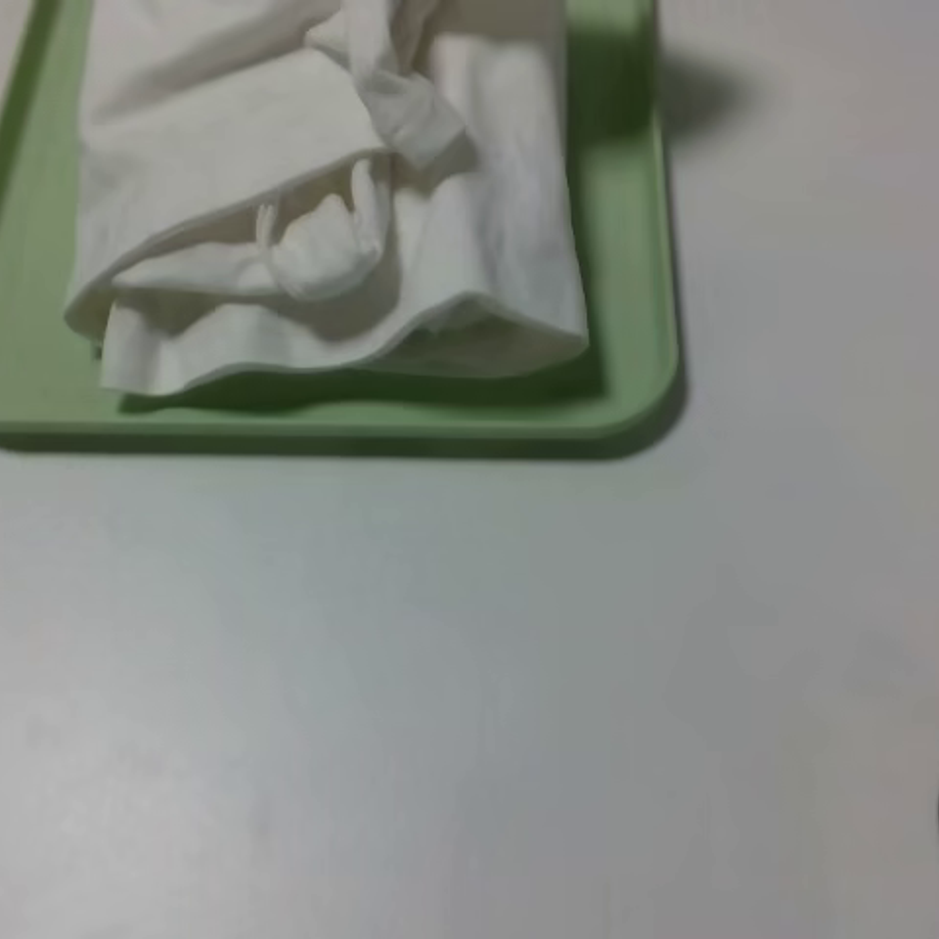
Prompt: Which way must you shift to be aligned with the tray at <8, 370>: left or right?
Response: left

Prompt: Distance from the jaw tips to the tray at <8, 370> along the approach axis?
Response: About 27.4 centimetres.

